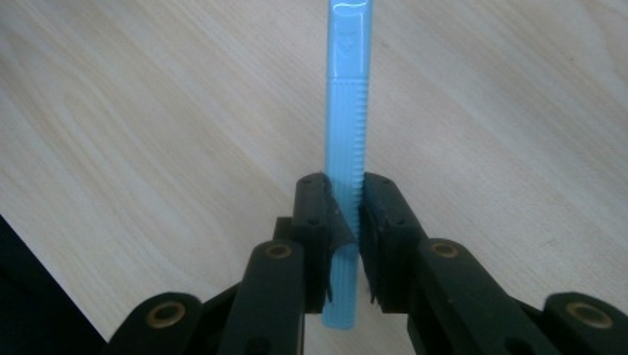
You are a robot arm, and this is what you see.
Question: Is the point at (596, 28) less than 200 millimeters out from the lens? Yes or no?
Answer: yes

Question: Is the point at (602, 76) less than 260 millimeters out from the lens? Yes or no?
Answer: yes

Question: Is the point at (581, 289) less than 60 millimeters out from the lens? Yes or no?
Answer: no

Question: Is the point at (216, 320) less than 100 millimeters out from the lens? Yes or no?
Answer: yes

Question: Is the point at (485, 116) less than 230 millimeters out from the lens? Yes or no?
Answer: yes

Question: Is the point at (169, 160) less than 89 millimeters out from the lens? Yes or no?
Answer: no

